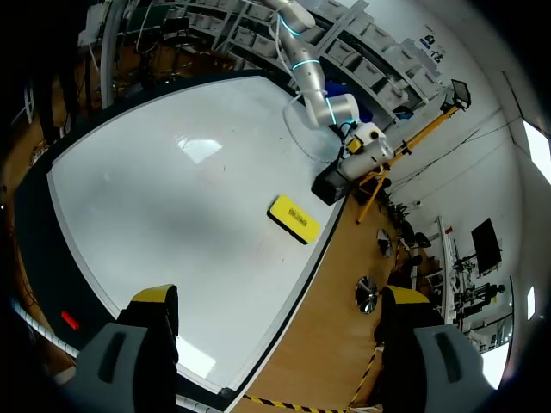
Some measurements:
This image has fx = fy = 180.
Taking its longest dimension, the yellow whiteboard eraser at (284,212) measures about 11.1 cm.
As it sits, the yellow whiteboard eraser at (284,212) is 2.7 cm tall.
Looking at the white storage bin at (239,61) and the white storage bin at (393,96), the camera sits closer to the white storage bin at (393,96).
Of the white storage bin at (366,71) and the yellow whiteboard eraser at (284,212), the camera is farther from the white storage bin.
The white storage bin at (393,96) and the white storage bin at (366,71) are 36.6 cm apart.
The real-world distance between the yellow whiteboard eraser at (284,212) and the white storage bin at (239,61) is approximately 233.3 cm.
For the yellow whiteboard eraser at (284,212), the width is 5.5 cm.
